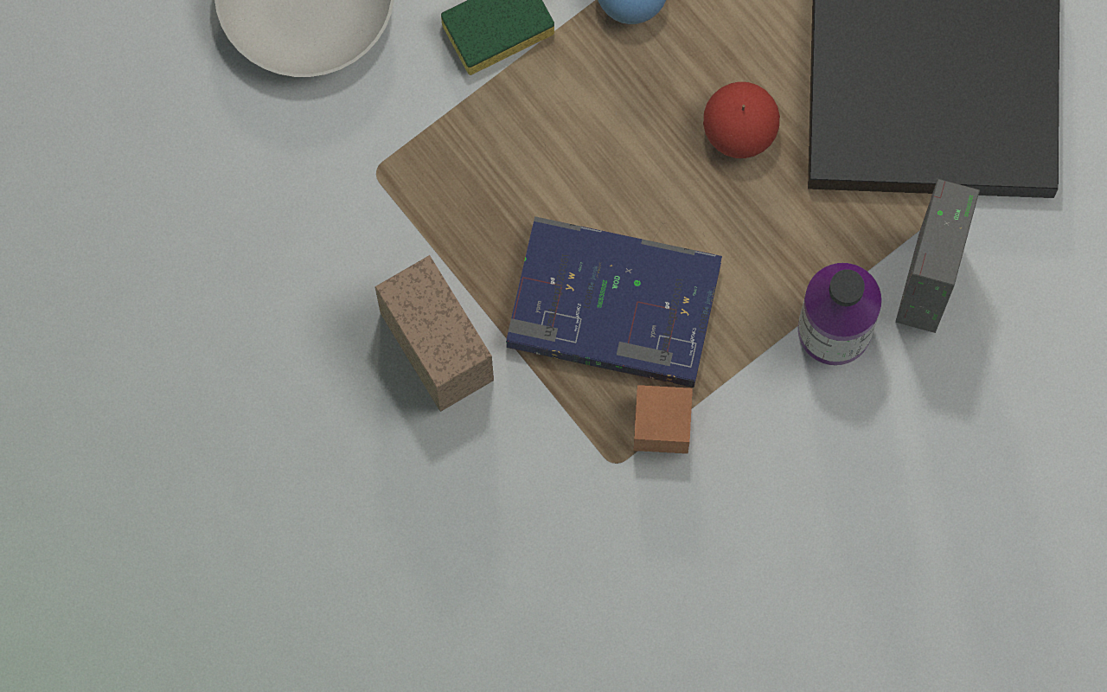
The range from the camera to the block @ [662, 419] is 3.25 m.
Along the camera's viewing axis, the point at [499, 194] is 3.35 m out.
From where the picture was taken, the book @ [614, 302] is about 3.30 m away.
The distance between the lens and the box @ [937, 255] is 3.16 m.
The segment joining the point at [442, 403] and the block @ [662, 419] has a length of 0.20 m.
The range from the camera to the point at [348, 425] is 3.30 m.
